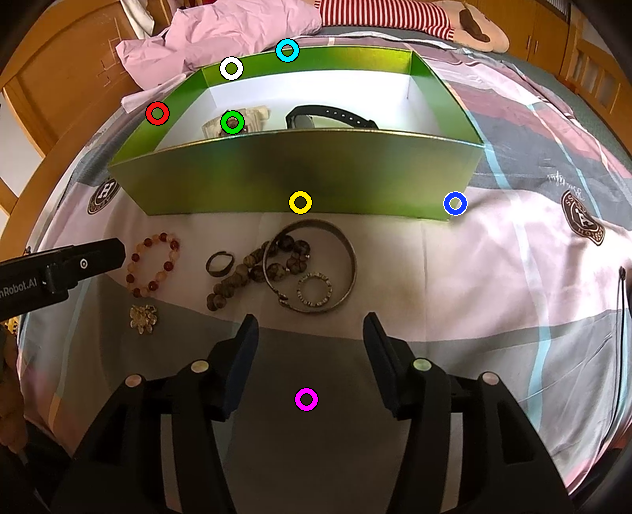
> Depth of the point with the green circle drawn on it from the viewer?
approx. 0.198 m
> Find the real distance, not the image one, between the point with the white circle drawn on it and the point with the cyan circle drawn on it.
approx. 0.077 m
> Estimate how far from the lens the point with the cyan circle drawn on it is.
approx. 0.209 m
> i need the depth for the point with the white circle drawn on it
approx. 0.229 m
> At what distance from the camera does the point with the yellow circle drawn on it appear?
approx. 0.167 m
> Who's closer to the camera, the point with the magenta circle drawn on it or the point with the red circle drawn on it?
the point with the magenta circle drawn on it
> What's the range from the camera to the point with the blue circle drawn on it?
approx. 0.144 m
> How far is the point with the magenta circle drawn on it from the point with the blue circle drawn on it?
approx. 0.156 m
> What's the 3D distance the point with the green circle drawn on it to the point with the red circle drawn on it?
approx. 0.088 m
